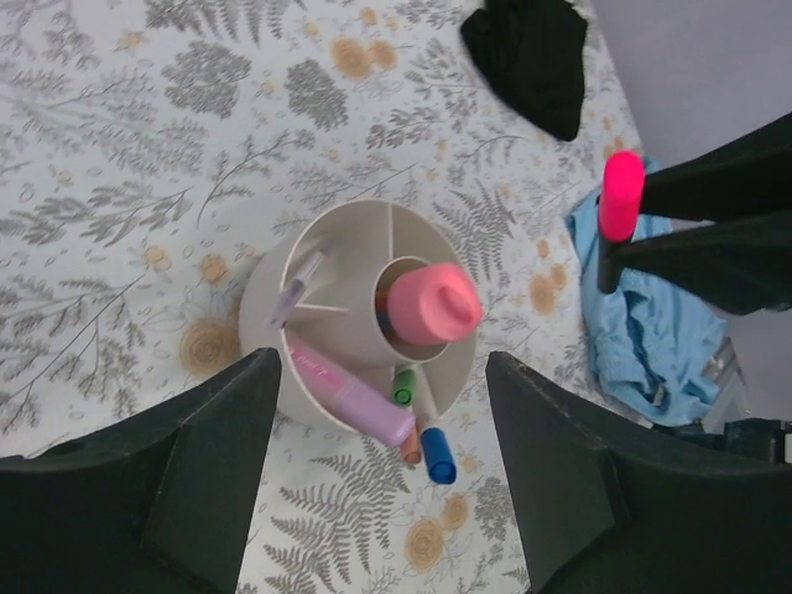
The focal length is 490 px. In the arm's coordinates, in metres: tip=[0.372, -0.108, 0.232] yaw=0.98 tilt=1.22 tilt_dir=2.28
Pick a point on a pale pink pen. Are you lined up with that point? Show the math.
Pale pink pen: pixel (342, 392)
Going straight down, the gripper lands at: (196, 393)
Offset right in the picture ≈ 0.057 m
Offset up in the picture ≈ -0.001 m
Picture right, in the arm's axes = (cos(yaw), sin(yaw)) = (cos(0.98), sin(0.98)) = (0.557, 0.830)
Picture up, in the arm's axes = (-sin(yaw), cos(yaw)) = (-0.830, 0.557)
Move = offset right × picture right + offset up × picture up = 0.057 × (0.557, 0.830) + (-0.001) × (-0.830, 0.557) = (0.033, 0.047) m
Goal = tip + move = (0.372, -0.108) + (0.033, 0.047) = (0.405, -0.061) m
Distance to move = √(0.033² + 0.047²) = 0.057 m
Lined up (within 0.02 m)? 0.057 ≥ 0.02, so no
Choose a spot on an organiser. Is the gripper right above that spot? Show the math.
Organiser: pixel (373, 240)
Going straight down, the gripper lands at: (196, 393)
Offset right in the picture ≈ 0.077 m
Offset up in the picture ≈ 0.096 m
Picture right, in the arm's axes = (cos(yaw), sin(yaw)) = (cos(0.98), sin(0.98)) = (0.557, 0.830)
Picture up, in the arm's axes = (-sin(yaw), cos(yaw)) = (-0.830, 0.557)
Move = offset right × picture right + offset up × picture up = 0.077 × (0.557, 0.830) + 0.096 × (-0.830, 0.557) = (-0.037, 0.117) m
Goal = tip + move = (0.372, -0.108) + (-0.037, 0.117) = (0.335, 0.009) m
Distance to move = √((-0.037)² + 0.117²) = 0.123 m
Lined up (within 0.02 m)? 0.123 ≥ 0.02, so no
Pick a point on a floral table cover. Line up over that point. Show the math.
Floral table cover: pixel (177, 133)
Going straight down, the gripper lands at: (196, 393)
Offset right in the picture ≈ -0.034 m
Offset up in the picture ≈ 0.177 m
Picture right, in the arm's axes = (cos(yaw), sin(yaw)) = (cos(0.98), sin(0.98)) = (0.557, 0.830)
Picture up, in the arm's axes = (-sin(yaw), cos(yaw)) = (-0.830, 0.557)
Move = offset right × picture right + offset up × picture up = -0.034 × (0.557, 0.830) + 0.177 × (-0.830, 0.557) = (-0.166, 0.070) m
Goal = tip + move = (0.372, -0.108) + (-0.166, 0.070) = (0.206, -0.038) m
Distance to move = √((-0.166)² + 0.070²) = 0.180 m
Already lined up (within 0.02 m)? 0.180 ≥ 0.02, so no
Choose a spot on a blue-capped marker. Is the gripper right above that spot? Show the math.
Blue-capped marker: pixel (441, 467)
Going straight down, the gripper lands at: (196, 393)
Offset right in the picture ≈ 0.088 m
Offset up in the picture ≈ -0.040 m
Picture right, in the arm's axes = (cos(yaw), sin(yaw)) = (cos(0.98), sin(0.98)) = (0.557, 0.830)
Picture up, in the arm's axes = (-sin(yaw), cos(yaw)) = (-0.830, 0.557)
Move = offset right × picture right + offset up × picture up = 0.088 × (0.557, 0.830) + (-0.040) × (-0.830, 0.557) = (0.082, 0.051) m
Goal = tip + move = (0.372, -0.108) + (0.082, 0.051) = (0.454, -0.057) m
Distance to move = √(0.082² + 0.051²) = 0.097 m
Lined up (within 0.02 m)? 0.097 ≥ 0.02, so no
